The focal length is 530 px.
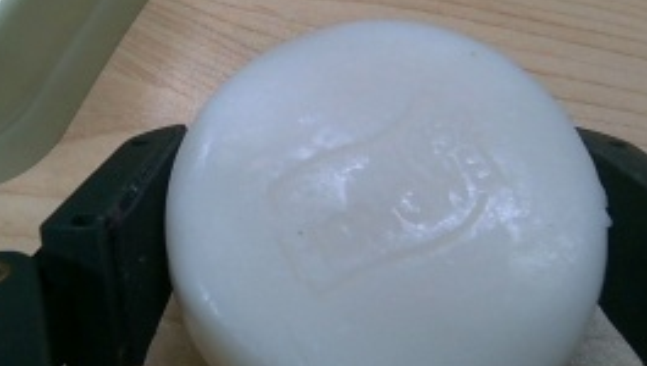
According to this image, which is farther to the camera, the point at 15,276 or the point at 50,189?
the point at 50,189

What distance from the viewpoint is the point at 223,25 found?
0.130m

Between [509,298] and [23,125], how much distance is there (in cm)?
9.8

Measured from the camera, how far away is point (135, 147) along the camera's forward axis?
0.087m

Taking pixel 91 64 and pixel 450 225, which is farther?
pixel 91 64

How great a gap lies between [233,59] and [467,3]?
6.1 cm

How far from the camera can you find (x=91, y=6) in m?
0.114

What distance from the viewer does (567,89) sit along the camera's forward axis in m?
0.123

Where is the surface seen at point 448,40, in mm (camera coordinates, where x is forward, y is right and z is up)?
(81, 19, 22)

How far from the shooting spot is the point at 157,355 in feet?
0.337

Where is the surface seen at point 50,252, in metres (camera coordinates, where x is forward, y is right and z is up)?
(0.067, -0.034, -0.009)

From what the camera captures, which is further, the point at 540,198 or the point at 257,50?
the point at 257,50

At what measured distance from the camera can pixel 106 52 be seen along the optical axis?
12.4 cm

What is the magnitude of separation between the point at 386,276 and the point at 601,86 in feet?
0.288

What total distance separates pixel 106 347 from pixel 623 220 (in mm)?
74

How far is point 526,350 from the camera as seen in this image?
6.6cm

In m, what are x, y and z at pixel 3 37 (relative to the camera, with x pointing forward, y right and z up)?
(0.095, -0.058, 0.027)

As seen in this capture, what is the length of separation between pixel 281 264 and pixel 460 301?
22 millimetres

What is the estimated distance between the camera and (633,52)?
12.7cm

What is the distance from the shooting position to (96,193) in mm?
73

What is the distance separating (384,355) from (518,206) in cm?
2.6
